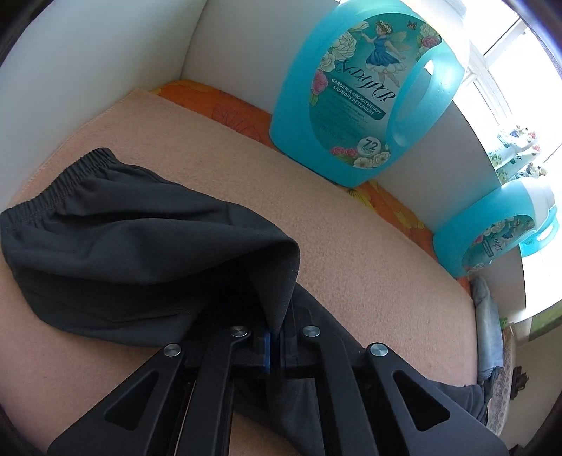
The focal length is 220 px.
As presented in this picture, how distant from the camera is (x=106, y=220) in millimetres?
101

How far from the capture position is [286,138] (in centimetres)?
21.3

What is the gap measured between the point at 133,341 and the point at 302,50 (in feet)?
0.816

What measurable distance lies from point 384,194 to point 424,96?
160 mm

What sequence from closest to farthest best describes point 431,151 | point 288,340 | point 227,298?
point 288,340 < point 227,298 < point 431,151

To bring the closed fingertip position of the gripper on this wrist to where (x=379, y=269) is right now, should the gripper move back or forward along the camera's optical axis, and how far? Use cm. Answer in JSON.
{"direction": "forward", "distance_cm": 6.0}

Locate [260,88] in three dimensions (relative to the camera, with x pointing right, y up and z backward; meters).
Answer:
(-0.023, 0.198, -0.248)

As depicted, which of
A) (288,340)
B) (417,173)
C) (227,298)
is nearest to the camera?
(288,340)

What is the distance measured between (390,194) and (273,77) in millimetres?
242

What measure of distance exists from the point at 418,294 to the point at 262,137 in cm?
25.2

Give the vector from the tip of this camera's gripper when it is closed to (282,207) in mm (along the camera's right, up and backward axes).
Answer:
(5, 55, -40)

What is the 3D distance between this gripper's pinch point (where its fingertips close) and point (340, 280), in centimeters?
5.9

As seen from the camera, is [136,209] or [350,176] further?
[350,176]

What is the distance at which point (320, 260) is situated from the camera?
162 mm

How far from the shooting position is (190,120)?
17.4 cm

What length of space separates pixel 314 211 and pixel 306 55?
0.149 meters

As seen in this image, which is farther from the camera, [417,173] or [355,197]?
[417,173]

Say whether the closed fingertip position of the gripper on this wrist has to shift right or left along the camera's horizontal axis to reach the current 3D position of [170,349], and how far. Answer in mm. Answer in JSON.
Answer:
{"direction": "left", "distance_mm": 39}

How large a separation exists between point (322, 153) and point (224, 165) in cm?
10.9

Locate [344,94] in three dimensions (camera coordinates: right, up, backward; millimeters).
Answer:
(63, 128, -164)

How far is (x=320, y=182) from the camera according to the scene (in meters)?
0.213

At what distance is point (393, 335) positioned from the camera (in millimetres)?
159

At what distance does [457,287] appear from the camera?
0.288 meters

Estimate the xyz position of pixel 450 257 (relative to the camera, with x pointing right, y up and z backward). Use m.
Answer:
(0.321, -0.046, -0.301)

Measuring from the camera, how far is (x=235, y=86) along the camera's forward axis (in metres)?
0.251

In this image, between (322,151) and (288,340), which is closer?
(288,340)

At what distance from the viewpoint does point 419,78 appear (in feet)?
0.439
